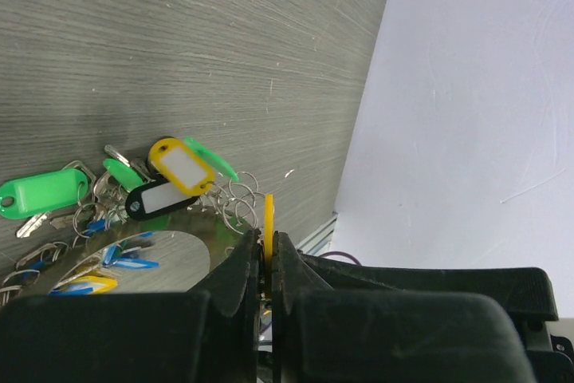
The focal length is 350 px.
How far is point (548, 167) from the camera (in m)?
0.59
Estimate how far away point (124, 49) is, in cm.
20.9
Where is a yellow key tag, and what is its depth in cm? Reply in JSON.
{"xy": [174, 159], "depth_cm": 21.2}
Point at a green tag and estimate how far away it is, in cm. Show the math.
Pixel: (29, 195)
Edges: (36, 174), (44, 211)
Size in the image = √((44 − 36)² + (211 − 174)²) = 38 px
Physical size ≈ 2.1 cm
Depth = focal length × physical size ÷ size in the image = 350 × 2.1 ÷ 38 = 19.3 cm
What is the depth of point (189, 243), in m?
0.33
